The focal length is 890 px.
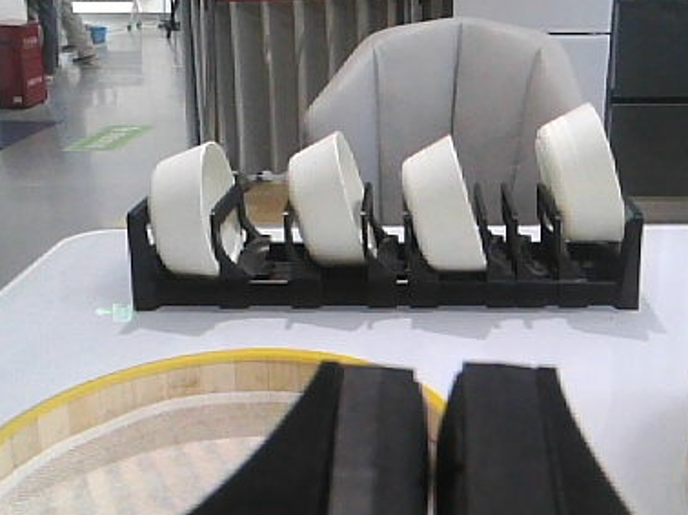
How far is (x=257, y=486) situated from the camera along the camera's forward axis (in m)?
0.088

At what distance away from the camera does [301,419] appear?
0.101 m

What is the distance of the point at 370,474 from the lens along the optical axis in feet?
0.303

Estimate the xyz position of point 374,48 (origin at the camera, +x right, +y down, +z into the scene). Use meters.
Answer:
(0.052, -0.368, 1.558)

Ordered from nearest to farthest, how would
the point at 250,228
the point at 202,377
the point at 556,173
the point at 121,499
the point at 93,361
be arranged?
the point at 121,499, the point at 202,377, the point at 93,361, the point at 556,173, the point at 250,228

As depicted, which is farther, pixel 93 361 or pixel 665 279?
pixel 665 279

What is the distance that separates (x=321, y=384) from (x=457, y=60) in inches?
59.34

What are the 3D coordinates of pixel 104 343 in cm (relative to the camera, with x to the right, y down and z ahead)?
(-17.3, 6.2, 67.9)

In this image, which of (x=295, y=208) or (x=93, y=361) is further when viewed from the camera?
(x=295, y=208)

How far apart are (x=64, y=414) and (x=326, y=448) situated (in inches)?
15.41

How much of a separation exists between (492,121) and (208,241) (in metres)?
0.912

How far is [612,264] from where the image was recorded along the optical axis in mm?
699

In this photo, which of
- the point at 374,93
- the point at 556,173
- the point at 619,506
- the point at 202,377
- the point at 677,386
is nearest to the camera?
the point at 619,506

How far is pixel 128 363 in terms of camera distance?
2.114ft

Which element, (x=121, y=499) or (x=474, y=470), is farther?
(x=121, y=499)

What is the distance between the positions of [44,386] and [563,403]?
56.0 centimetres

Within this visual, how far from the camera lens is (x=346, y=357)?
23.17 inches

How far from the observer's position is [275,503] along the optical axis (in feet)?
0.279

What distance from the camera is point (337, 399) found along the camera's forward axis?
0.349ft

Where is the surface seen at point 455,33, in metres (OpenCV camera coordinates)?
(0.198, -0.398, 1.563)

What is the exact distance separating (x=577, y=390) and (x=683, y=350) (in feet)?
0.349

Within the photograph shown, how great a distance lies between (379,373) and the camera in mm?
113

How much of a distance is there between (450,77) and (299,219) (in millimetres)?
917
